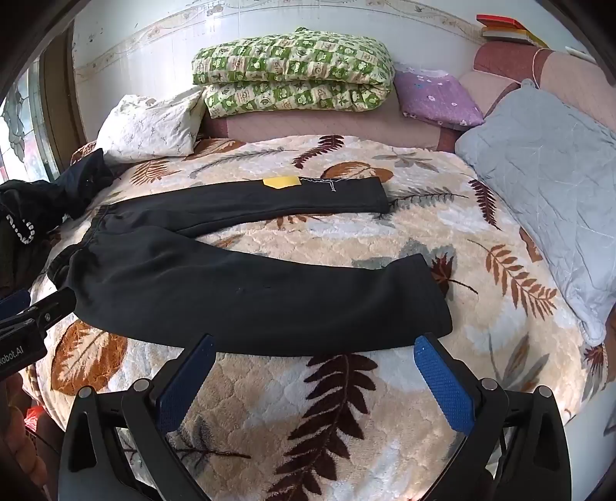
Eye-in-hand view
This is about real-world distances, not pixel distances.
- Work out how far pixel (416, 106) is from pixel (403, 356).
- 64.0 centimetres
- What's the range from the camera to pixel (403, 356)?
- 18.8 centimetres
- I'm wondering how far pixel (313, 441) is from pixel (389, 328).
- 11.9 centimetres
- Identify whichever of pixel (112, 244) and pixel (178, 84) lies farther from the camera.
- pixel (178, 84)
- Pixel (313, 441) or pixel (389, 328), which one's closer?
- pixel (313, 441)
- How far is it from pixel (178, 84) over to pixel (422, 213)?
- 91.1 centimetres
